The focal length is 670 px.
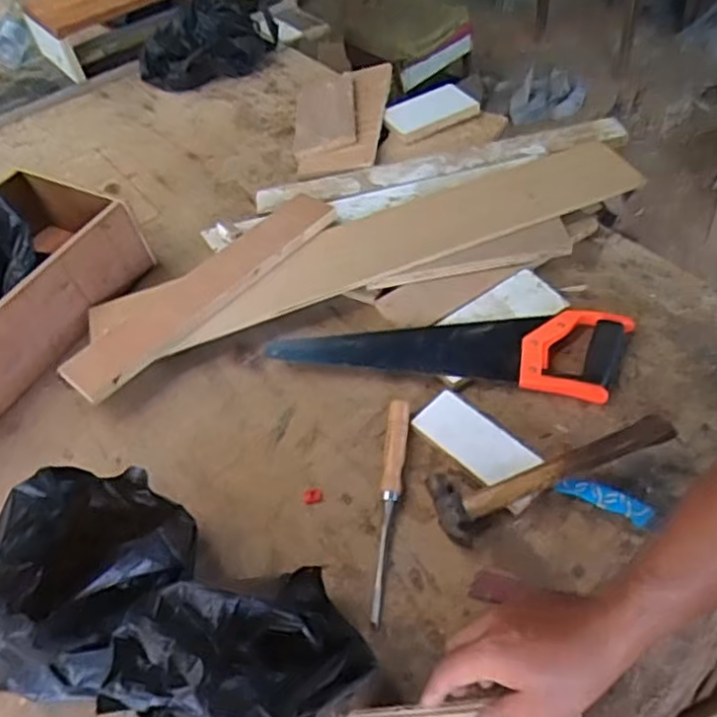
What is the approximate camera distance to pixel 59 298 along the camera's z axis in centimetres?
87.5

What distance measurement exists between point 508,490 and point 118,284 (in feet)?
1.988

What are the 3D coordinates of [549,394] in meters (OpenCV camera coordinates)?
(0.222, 0.042, 0.761)

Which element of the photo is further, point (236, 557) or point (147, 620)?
point (236, 557)

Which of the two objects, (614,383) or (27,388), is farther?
(27,388)

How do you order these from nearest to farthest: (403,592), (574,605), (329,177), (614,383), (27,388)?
(574,605) < (403,592) < (614,383) < (27,388) < (329,177)

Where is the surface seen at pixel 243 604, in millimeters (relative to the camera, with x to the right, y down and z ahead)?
(-89, 191, 548)

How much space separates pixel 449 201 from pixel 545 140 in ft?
0.743

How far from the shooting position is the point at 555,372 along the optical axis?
77.1 cm

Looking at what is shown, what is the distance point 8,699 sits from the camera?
64.9 cm

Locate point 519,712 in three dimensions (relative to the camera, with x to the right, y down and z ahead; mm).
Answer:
(115, 250, 484)

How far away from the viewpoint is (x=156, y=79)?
1.309 meters

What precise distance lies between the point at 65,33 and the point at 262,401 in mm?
1109

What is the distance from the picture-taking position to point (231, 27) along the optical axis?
1.296 metres

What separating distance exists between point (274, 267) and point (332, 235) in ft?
0.302

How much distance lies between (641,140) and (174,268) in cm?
191.4

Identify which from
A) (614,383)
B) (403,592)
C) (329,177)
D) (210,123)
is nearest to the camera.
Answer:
(403,592)

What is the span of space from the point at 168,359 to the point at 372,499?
0.319m

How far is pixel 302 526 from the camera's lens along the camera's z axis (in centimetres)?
71.5

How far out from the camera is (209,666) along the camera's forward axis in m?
0.519

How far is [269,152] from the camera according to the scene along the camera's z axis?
3.770 feet

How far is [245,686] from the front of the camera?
500 mm

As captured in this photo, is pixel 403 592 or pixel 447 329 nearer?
pixel 403 592
